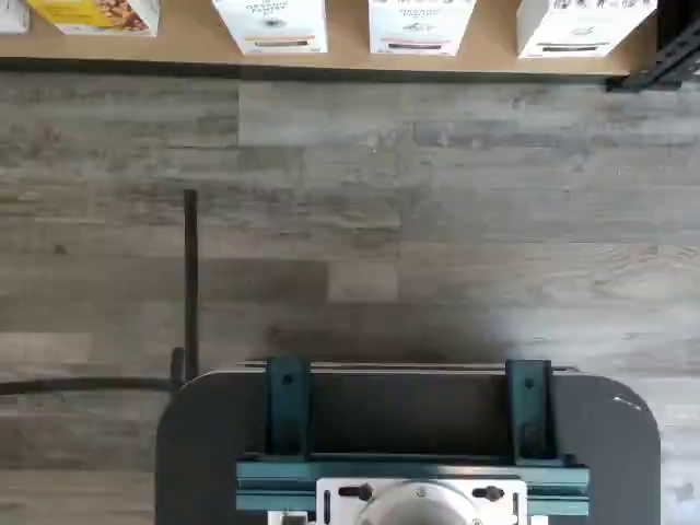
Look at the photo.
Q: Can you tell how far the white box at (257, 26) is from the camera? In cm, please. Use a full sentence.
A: The white box at (257, 26) is at a depth of 82.1 cm.
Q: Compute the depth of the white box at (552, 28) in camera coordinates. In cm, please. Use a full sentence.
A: The white box at (552, 28) is at a depth of 80.0 cm.
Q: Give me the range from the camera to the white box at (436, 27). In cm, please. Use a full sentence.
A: In this image, the depth of the white box at (436, 27) is roughly 81.1 cm.
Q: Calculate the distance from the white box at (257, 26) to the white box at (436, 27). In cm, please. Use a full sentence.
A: The actual distance between the white box at (257, 26) and the white box at (436, 27) is close to 22.1 cm.
